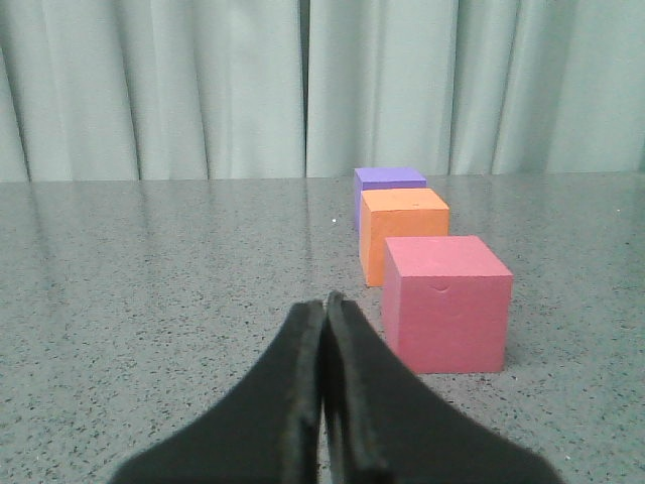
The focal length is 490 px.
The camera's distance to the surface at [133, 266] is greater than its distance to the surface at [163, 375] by 14.8 centimetres.
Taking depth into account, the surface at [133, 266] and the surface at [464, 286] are 29.0 centimetres apart.
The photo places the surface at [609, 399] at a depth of 25.6 centimetres.
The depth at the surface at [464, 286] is 26.2 centimetres.
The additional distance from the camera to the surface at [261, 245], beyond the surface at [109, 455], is 24.7 centimetres.
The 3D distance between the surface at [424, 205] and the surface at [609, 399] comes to 17.3 centimetres.
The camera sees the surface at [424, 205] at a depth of 37.5 centimetres.
